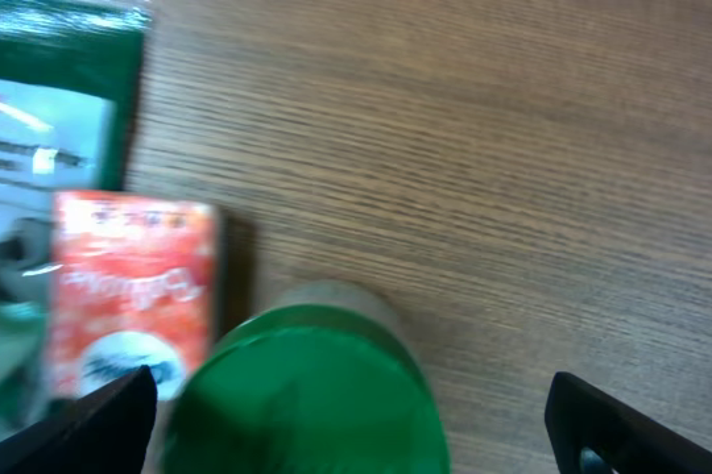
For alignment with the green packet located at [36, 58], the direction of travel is left.
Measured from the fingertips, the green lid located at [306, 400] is 1.0 cm away.
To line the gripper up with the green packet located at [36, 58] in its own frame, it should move 12.7 cm left and 6.6 cm up.
